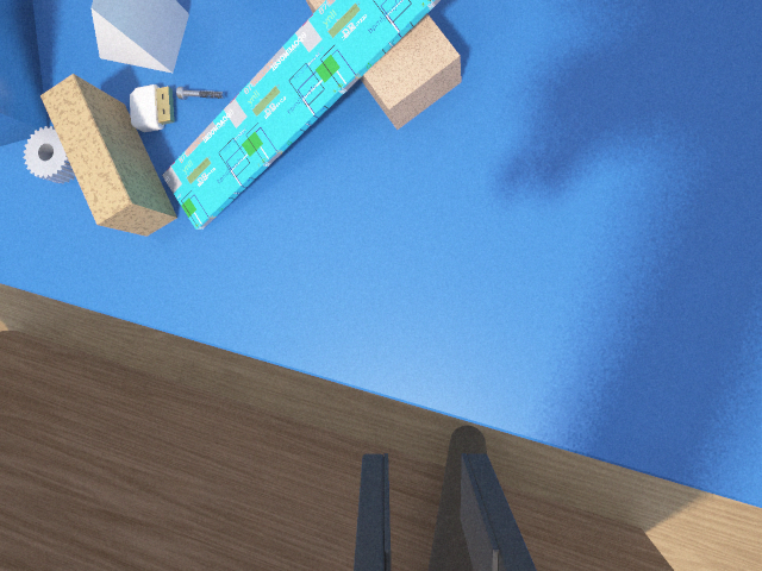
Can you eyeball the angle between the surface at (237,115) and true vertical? 77°
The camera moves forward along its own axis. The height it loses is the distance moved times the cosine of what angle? 11°
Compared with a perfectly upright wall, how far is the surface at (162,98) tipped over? 85°
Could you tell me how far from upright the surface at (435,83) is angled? 1°
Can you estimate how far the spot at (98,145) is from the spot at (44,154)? 3.7 in
